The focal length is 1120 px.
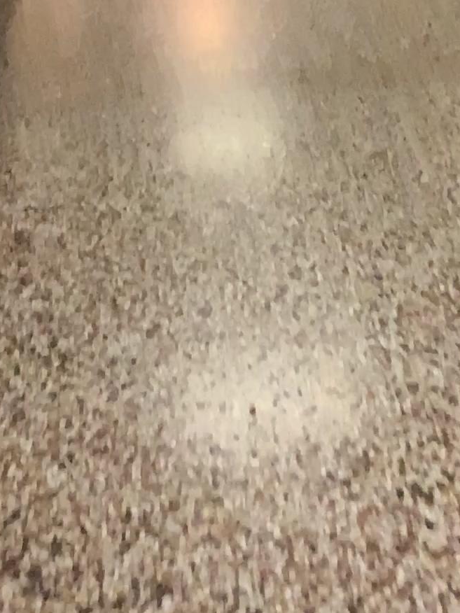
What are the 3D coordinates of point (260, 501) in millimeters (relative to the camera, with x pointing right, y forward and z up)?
(58, 2073, -353)

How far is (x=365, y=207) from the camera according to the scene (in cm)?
310

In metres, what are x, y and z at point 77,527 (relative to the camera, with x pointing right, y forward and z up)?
(-0.27, 2.04, -0.39)

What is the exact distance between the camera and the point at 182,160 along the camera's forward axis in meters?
3.45

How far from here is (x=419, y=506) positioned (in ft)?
6.68

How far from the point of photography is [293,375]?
242 centimetres

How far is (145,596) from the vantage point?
1888 millimetres

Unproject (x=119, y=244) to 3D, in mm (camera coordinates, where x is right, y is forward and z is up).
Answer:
(-296, 3002, 167)

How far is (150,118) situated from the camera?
148 inches

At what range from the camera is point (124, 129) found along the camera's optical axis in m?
3.70

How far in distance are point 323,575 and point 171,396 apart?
24.0 inches

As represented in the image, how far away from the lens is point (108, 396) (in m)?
2.40

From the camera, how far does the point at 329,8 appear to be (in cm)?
476
